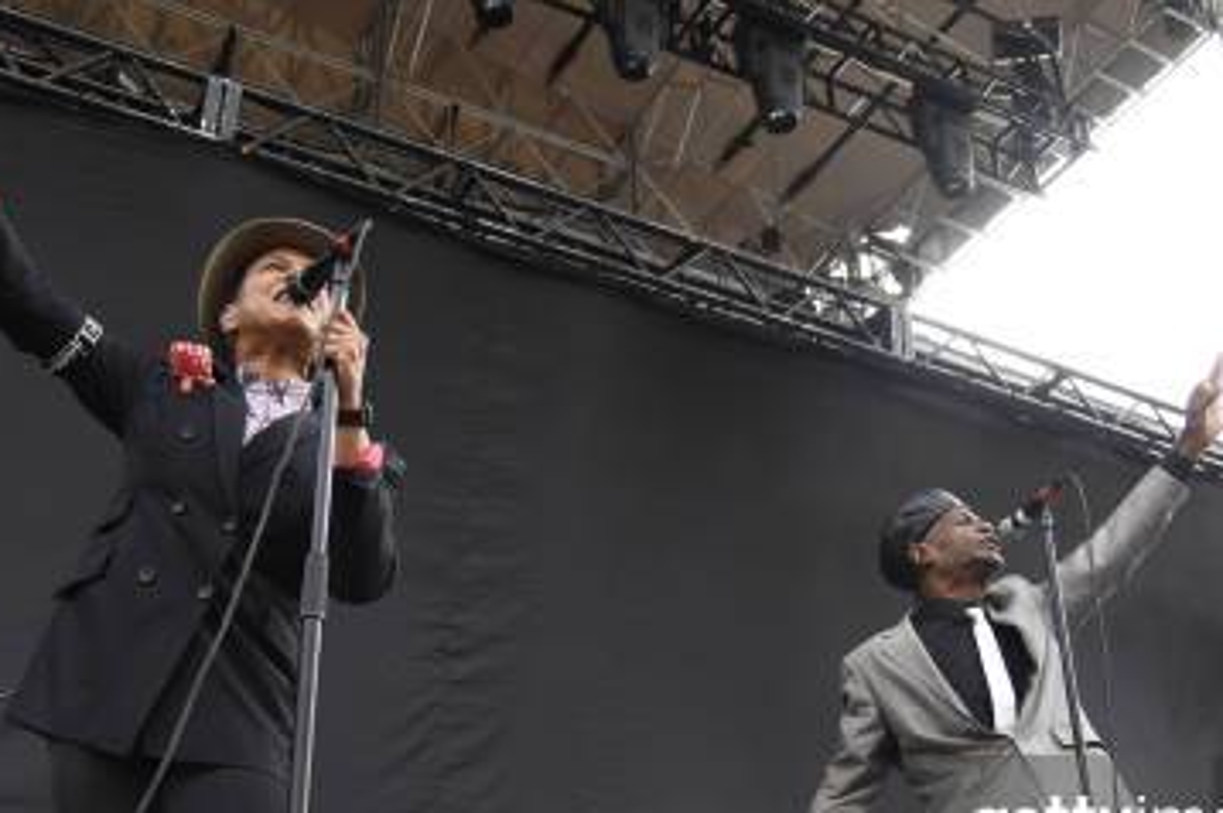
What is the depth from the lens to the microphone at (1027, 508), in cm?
304.1
